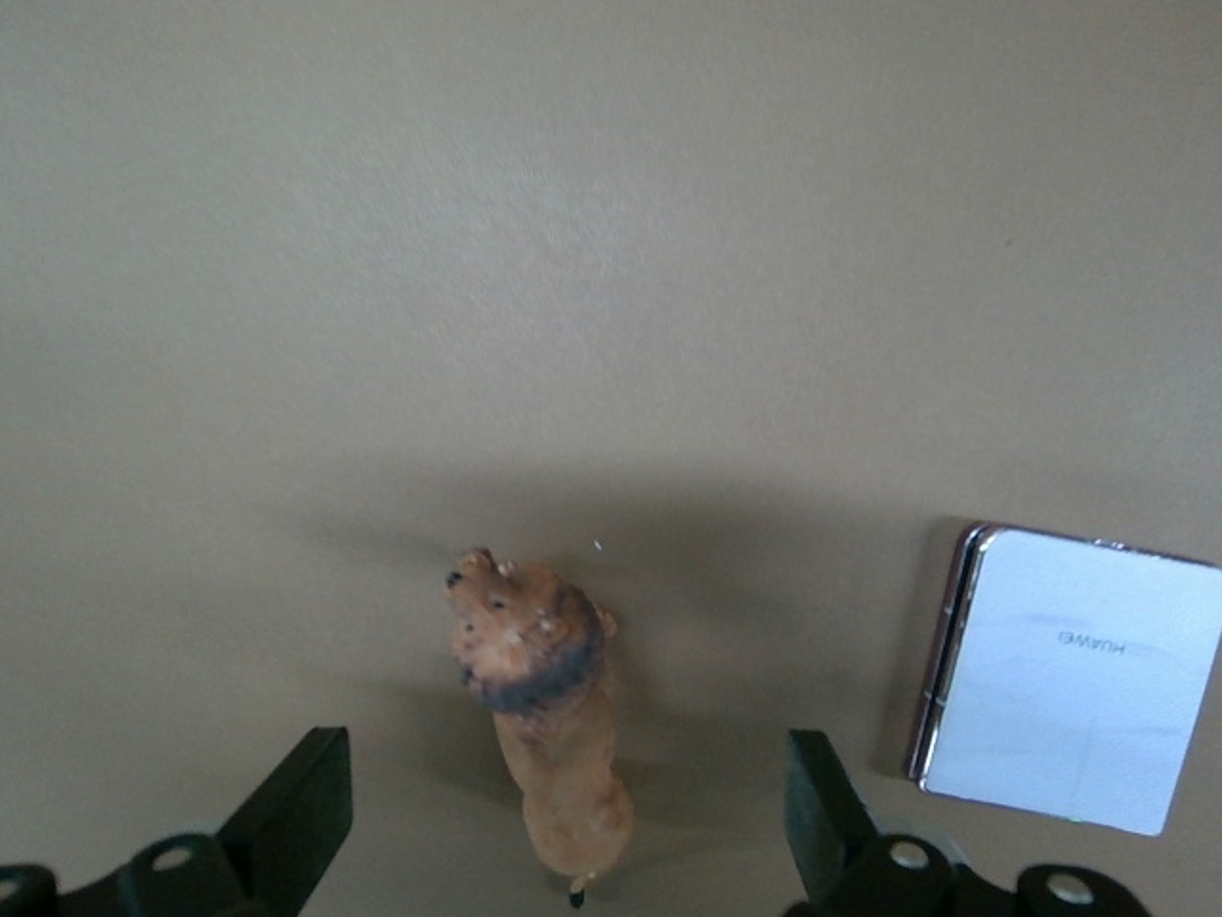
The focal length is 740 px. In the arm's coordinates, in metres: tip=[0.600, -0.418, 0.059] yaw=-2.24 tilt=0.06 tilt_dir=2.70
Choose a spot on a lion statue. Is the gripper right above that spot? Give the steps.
Lion statue: pixel (545, 717)
Going straight down, the gripper lands at: (572, 723)
Error right in the image ≈ -0.007 m
Error up in the image ≈ 0.004 m
Image right, in the arm's axes = (cos(yaw), sin(yaw)) = (cos(-2.24), sin(-2.24)) = (-0.620, -0.784)
Image up, in the arm's axes = (-sin(yaw), cos(yaw)) = (0.784, -0.620)
Move = error right × image right + error up × image up = -0.007 × (-0.620, -0.784) + 0.004 × (0.784, -0.620) = (0.007, 0.003) m
Target = tip + move = (0.600, -0.418) + (0.007, 0.003) = (0.607, -0.415) m
Distance to move = √(0.007² + 0.003²) = 0.008 m
Lined up (within 0.02 m)? 0.008 < 0.02, so yes
